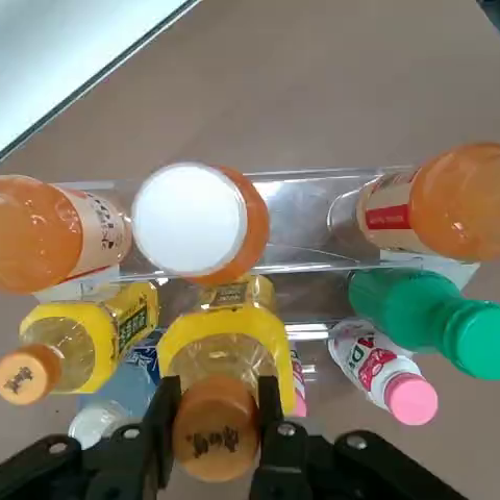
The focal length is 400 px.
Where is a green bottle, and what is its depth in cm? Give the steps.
Pixel: (415, 306)
Endpoints: (423, 351), (455, 286)
Apparent span = sqrt((455 - 423)^2 + (351 - 286)^2) = 72 px
Actual span: about 5.3 cm
Depth = focal length * actual span / apparent span = 400 * 5.3 / 72 = 29.4 cm
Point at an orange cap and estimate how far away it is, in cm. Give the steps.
Pixel: (28, 372)
Endpoints: (15, 350), (40, 398)
Apparent span = sqrt((40 - 15)^2 + (398 - 350)^2) = 54 px
Actual span: about 2.9 cm
Depth = focal length * actual span / apparent span = 400 * 2.9 / 54 = 21.5 cm
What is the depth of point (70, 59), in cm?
51.0
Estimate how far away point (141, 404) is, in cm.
34.2
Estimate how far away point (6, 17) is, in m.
0.509
